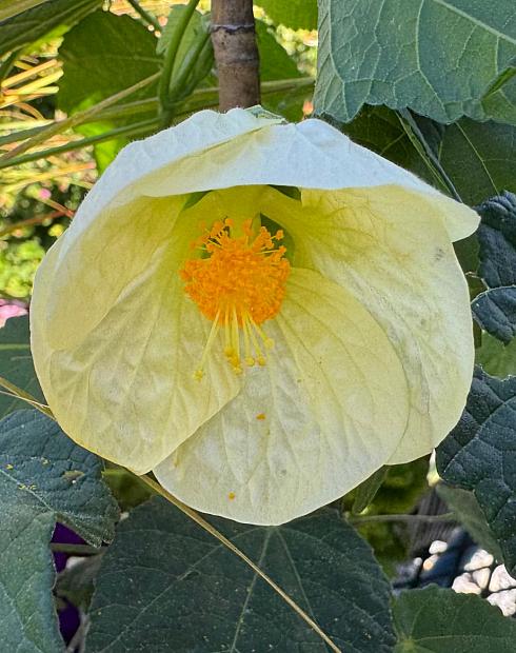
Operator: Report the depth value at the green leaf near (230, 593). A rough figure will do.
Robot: Approx. 21 cm
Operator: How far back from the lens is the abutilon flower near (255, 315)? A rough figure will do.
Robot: Approx. 20 cm
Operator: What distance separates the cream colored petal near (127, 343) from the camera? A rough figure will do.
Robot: Approx. 19 cm
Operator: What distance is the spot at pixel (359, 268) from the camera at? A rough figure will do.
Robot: Approx. 19 cm
